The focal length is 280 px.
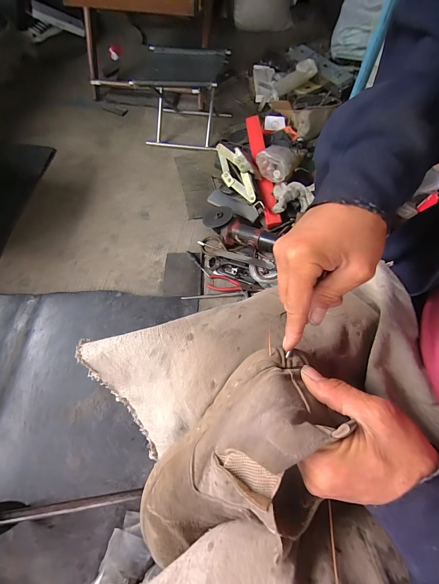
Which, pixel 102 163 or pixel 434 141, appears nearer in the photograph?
pixel 434 141

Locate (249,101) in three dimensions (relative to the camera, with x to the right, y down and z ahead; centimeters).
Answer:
(11.9, -74.8, 110.8)

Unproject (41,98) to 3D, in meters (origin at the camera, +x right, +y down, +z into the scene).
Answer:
(-0.689, -0.749, 1.094)

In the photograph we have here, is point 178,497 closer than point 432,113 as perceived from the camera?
No

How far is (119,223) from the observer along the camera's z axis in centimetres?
92.3

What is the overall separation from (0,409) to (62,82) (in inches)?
46.10

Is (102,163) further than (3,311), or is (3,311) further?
(102,163)

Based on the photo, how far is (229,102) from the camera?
3.669 feet

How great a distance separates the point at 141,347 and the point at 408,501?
0.26m

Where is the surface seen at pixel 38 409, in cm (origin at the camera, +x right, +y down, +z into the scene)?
(-42.2, 27.6, 66.1)

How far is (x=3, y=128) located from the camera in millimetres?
1046

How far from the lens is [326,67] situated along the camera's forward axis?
972 millimetres

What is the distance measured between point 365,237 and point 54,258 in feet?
2.90

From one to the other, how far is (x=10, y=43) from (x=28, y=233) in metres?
0.77

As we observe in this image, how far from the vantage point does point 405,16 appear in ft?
0.84

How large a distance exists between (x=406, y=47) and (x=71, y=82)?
1259 mm

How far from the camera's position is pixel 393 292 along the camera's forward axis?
34.3 centimetres

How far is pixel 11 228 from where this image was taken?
0.86 m

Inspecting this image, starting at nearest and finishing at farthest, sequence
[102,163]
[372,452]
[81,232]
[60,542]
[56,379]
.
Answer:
[372,452] < [60,542] < [56,379] < [81,232] < [102,163]

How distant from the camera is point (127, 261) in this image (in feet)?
2.86

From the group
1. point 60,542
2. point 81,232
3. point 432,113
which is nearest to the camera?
point 432,113

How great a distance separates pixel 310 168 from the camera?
91.3cm

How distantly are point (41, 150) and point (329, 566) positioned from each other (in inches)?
49.99
